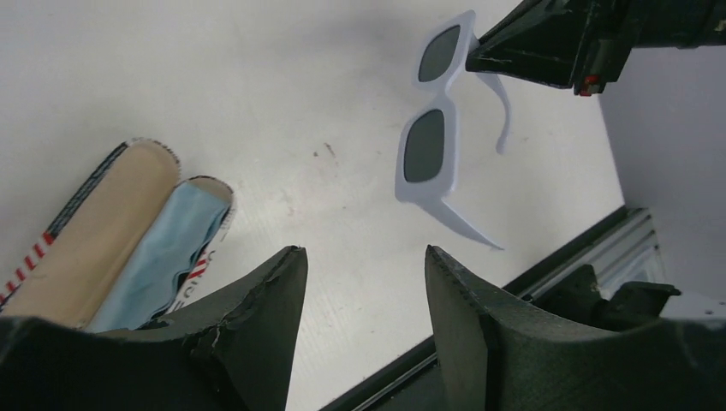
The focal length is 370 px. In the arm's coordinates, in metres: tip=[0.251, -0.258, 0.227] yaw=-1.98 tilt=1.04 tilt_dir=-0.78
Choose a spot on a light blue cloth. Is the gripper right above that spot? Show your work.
Light blue cloth: at (187, 223)
Where the gripper would land: (249, 247)
Error right in the picture: about -0.053 m
Error up in the picture: about 0.021 m
Picture right, in the arm's axes = (cos(yaw), sin(yaw)) = (cos(-1.98), sin(-1.98)) = (-0.398, -0.917)
Picture up, in the arm's axes = (-sin(yaw), cos(yaw)) = (0.917, -0.398)
Move = error right * picture right + error up * picture up = -0.053 * (-0.398, -0.917) + 0.021 * (0.917, -0.398) = (0.040, 0.040) m
Goal = tip + move = (0.251, -0.258) + (0.040, 0.040) = (0.291, -0.218) m
Distance to move = sqrt(0.040^2 + 0.040^2) = 0.057 m
Lined up (within 0.02 m)? 0.057 >= 0.02, so no
